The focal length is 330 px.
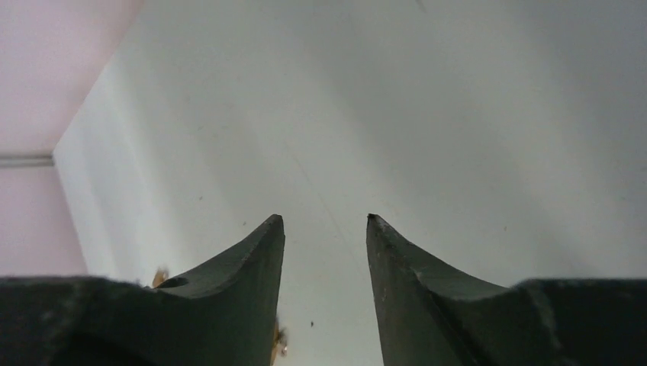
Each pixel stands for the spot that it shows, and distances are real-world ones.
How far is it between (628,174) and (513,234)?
87mm

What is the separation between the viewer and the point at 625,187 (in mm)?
234

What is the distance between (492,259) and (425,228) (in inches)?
2.48

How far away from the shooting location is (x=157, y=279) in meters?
0.565

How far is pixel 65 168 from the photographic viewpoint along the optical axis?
758mm

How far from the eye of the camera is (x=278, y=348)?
433mm

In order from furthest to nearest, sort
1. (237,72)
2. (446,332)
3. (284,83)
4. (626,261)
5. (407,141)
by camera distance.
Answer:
1. (237,72)
2. (284,83)
3. (407,141)
4. (626,261)
5. (446,332)

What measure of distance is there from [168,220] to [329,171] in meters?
0.329

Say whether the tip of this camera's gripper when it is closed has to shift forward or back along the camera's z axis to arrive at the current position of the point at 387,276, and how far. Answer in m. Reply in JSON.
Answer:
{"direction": "back", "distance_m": 0.046}

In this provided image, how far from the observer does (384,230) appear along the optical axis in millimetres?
119

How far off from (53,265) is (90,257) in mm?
108

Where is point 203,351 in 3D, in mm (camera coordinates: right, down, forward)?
(-23, 31, 60)

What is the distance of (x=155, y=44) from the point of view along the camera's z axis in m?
0.525

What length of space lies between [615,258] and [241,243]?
279 millimetres

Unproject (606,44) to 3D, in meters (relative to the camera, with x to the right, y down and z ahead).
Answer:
(0.201, -0.100, 0.233)

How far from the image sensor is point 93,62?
61.1 centimetres

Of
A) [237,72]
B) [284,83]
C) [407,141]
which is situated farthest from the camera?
[237,72]

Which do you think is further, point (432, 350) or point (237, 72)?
point (237, 72)

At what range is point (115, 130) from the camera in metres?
0.617

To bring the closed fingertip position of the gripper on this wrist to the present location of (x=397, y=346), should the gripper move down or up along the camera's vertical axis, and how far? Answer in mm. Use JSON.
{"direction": "down", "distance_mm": 27}

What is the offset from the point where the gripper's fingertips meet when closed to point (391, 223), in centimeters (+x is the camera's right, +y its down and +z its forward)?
(6.7, 2.2, 18.4)

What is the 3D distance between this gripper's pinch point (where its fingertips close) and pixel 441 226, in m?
0.192

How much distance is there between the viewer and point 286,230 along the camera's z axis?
1.340 feet

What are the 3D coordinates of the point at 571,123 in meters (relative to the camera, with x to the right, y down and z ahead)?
(0.187, -0.046, 0.247)

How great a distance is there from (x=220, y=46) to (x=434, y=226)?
361 millimetres

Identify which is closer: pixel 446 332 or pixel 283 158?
pixel 446 332

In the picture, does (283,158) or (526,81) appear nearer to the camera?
(526,81)
